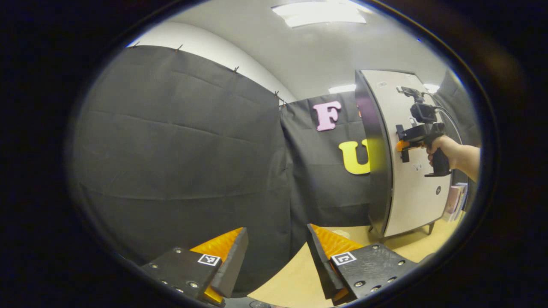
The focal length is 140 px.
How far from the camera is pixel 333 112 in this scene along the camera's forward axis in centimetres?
125.0

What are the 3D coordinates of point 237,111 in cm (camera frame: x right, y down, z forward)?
(-25.9, -36.7, 91.8)

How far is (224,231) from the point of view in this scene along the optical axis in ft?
2.068

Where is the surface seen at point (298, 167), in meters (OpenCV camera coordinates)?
(0.231, 0.128, 1.241)

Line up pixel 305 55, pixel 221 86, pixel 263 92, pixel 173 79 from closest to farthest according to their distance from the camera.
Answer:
pixel 173 79
pixel 221 86
pixel 263 92
pixel 305 55

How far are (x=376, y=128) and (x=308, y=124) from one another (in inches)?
35.75

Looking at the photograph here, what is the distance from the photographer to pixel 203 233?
20.73 inches

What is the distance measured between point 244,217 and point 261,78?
2.171 m

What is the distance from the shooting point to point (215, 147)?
721 millimetres

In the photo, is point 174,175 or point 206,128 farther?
point 206,128

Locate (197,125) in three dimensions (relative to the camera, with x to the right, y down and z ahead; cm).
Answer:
(-41.0, -18.5, 64.1)

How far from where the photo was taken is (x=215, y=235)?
579 mm

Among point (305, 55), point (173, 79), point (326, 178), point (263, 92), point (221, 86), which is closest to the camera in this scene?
point (173, 79)

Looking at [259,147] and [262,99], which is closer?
[259,147]

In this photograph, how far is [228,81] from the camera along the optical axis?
877 mm

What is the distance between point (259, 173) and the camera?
0.991 metres

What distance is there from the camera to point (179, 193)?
1.632ft

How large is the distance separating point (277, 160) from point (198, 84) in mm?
928

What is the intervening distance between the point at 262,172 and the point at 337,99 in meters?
1.159

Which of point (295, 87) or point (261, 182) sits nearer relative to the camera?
point (261, 182)

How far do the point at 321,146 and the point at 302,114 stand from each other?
477 millimetres

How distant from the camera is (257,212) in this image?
2.864 feet

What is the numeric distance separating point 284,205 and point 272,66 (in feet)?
8.528
